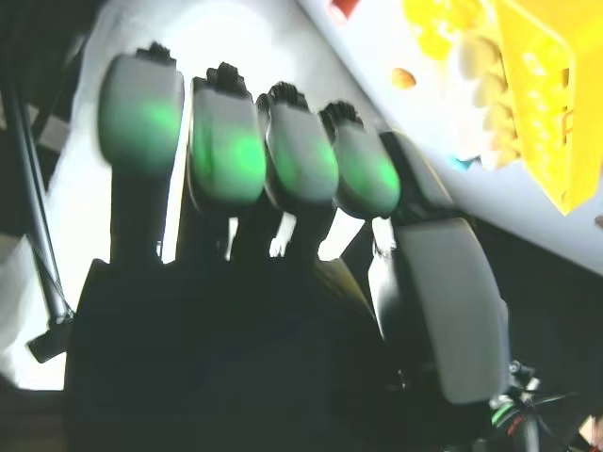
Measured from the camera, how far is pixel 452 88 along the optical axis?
0.302m

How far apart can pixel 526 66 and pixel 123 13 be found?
476 mm

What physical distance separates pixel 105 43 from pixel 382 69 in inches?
15.64

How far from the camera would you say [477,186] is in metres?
0.629

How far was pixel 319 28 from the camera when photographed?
48.4 centimetres

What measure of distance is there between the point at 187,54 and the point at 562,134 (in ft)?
1.506

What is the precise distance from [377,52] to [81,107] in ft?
1.394

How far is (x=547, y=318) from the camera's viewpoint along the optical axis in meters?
0.638

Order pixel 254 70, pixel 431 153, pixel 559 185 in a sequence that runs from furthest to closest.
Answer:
pixel 431 153 → pixel 254 70 → pixel 559 185

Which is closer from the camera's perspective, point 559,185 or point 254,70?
point 559,185

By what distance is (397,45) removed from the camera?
387 millimetres

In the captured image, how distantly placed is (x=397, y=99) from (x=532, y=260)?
1.701ft

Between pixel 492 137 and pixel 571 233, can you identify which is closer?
pixel 492 137

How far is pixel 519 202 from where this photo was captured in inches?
22.28

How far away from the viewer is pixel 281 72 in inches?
18.76

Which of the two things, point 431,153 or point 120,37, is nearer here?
point 120,37

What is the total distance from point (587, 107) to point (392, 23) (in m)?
0.231

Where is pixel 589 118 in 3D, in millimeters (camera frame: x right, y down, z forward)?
(251, -103, 249)

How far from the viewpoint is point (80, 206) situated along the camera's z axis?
414mm

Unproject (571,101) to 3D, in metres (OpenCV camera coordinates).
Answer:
(0.218, -0.109, 0.232)

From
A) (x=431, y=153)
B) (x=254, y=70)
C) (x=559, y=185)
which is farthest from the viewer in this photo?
(x=431, y=153)

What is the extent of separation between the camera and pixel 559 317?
24.73 inches

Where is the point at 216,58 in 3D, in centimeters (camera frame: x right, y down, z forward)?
(-12.8, -25.5, 42.5)
